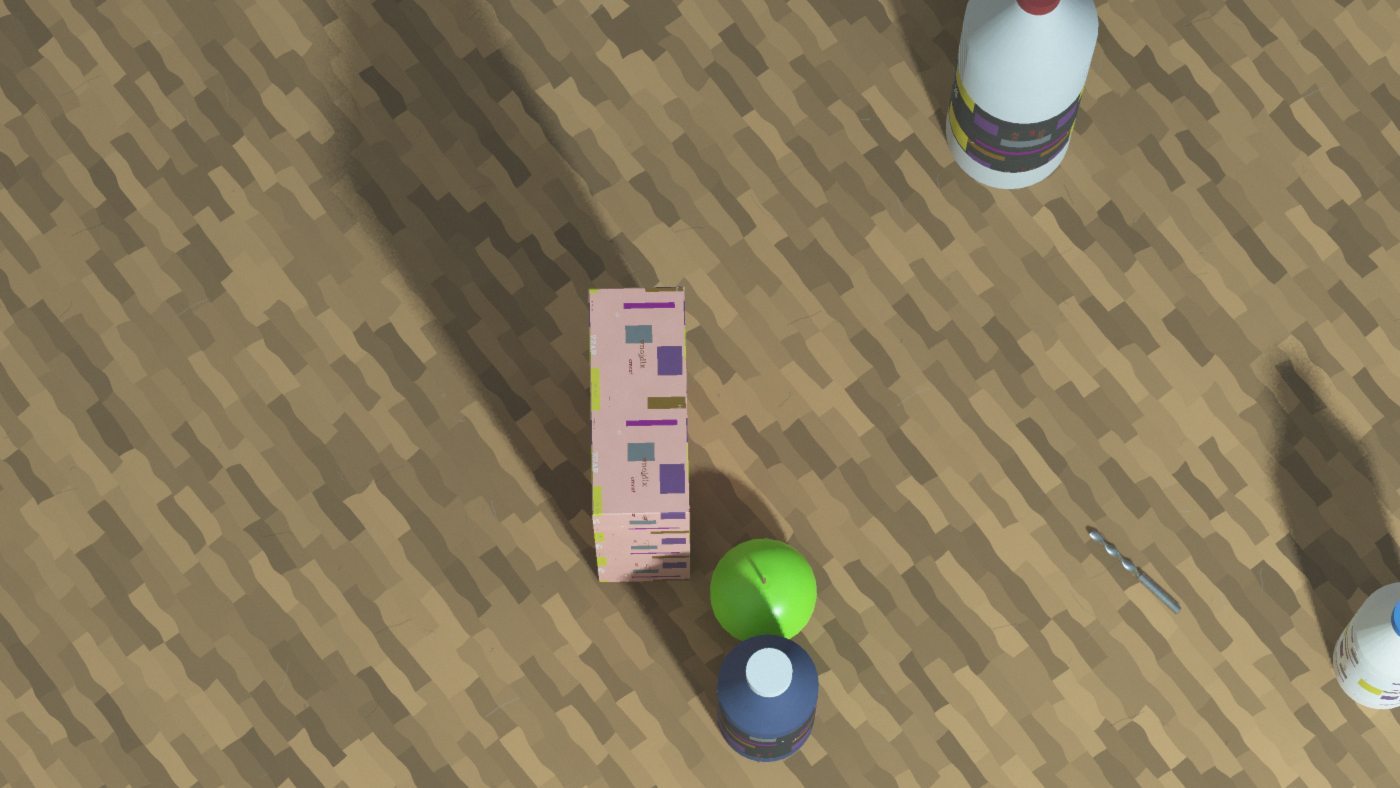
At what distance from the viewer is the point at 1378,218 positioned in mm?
3206

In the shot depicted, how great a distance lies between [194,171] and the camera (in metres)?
3.215

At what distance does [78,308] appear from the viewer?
3.191 meters

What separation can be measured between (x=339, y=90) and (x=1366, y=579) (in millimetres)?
795

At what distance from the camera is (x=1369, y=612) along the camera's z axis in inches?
118.64

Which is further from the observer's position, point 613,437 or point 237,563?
point 237,563

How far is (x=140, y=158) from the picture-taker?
3.217m

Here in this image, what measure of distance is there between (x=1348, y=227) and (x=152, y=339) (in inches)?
33.06

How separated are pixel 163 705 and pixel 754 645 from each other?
0.422 metres

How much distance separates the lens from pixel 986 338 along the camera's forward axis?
318.6 centimetres

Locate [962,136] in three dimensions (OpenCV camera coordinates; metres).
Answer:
(0.181, -0.178, 3.154)

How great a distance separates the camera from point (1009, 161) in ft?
10.325

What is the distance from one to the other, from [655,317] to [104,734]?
0.495m

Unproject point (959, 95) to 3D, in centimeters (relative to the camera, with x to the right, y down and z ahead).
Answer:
(17.6, -20.2, 309.6)

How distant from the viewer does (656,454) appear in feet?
9.657

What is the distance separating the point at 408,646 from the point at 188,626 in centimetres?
15.2

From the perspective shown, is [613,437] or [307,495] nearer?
[613,437]

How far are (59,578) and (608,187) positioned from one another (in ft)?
1.538

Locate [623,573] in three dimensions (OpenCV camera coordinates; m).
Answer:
(-0.052, 0.122, 3.116)

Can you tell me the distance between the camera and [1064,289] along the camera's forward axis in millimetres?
3194
